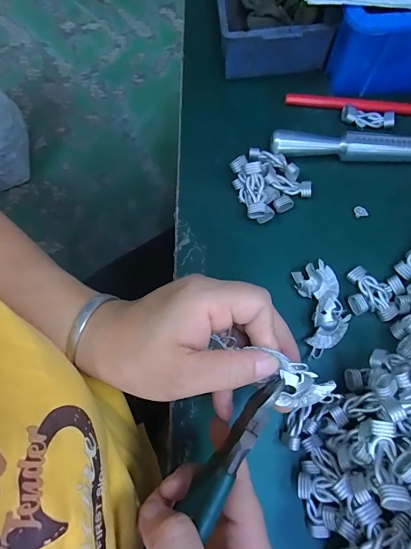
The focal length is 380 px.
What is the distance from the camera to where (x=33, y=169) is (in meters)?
1.177

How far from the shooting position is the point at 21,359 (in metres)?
0.157

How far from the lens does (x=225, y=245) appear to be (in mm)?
313

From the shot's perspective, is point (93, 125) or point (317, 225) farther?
point (93, 125)

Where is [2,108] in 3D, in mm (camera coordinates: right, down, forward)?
(-542, -443, 1006)

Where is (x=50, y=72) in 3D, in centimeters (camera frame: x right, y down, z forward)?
(-51.6, -67.3, 125.4)

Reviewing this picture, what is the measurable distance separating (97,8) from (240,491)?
1547mm

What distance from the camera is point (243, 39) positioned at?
0.979 feet

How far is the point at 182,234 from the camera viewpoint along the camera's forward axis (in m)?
0.313

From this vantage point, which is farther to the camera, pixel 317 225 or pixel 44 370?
pixel 317 225

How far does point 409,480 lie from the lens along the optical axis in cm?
19.3

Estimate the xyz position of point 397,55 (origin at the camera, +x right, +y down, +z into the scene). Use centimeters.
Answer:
(15.2, -17.2, 29.7)

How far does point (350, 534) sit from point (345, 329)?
0.131 meters

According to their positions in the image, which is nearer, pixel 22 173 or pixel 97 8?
pixel 22 173

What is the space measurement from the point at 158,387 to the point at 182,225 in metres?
0.156

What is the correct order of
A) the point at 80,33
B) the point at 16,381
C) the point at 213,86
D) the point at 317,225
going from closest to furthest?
the point at 16,381 → the point at 317,225 → the point at 213,86 → the point at 80,33

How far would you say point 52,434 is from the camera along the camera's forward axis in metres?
0.158

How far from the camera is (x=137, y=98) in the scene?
1200mm

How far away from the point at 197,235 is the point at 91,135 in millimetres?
1028

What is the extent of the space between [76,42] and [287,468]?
144.9cm

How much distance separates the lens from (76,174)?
115.8 centimetres

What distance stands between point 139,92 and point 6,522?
1.266 m

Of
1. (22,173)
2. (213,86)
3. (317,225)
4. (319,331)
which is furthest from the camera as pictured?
(22,173)
